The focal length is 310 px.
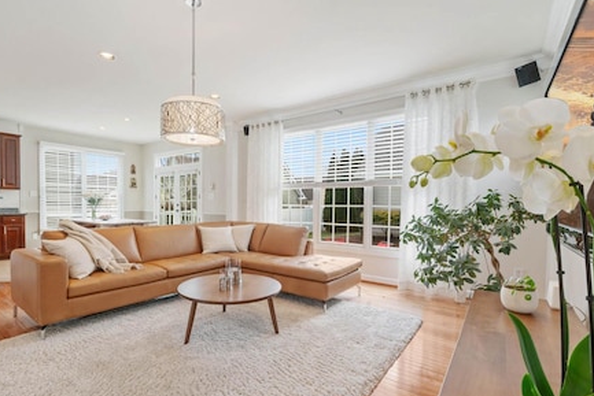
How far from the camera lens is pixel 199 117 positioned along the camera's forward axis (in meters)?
2.31

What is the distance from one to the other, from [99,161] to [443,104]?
700 centimetres

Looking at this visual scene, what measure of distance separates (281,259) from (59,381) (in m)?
2.32

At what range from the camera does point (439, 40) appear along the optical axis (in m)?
2.96

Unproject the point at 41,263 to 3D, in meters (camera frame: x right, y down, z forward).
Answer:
(-1.99, 0.51, 2.16)

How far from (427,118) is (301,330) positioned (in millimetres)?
2830

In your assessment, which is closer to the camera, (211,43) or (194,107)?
(194,107)

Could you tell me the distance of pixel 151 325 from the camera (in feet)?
8.31

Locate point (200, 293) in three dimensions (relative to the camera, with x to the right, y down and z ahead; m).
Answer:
(-0.77, 0.76, 2.32)

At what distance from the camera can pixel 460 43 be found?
303 centimetres

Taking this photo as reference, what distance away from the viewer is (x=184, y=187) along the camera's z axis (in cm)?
681

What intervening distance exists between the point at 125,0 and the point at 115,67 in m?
1.33

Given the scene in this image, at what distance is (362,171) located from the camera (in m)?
4.46

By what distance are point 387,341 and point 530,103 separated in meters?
2.42

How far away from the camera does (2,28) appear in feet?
7.81

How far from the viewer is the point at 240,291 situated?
8.02 feet

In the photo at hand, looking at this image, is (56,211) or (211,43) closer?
(211,43)

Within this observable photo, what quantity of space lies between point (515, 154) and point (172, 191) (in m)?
7.39

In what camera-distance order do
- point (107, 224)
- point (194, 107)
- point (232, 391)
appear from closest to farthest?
point (232, 391) < point (194, 107) < point (107, 224)

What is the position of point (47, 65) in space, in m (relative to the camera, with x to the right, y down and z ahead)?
(-2.74, -1.45, 3.10)

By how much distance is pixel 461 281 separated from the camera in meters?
2.65

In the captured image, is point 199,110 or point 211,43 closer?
point 199,110

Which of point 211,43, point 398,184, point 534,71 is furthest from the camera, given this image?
point 398,184
